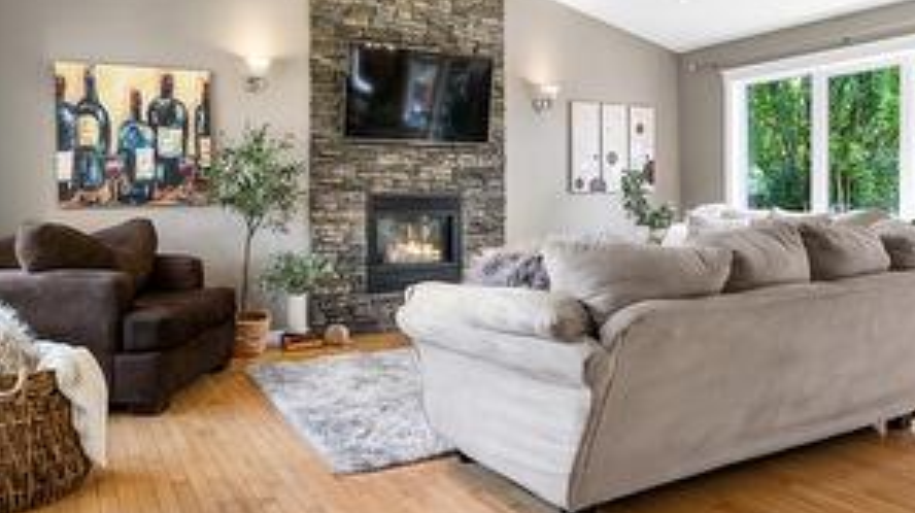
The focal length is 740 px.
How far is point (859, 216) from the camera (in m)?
3.72
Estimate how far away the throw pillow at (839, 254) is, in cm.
293.5
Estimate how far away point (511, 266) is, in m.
2.64
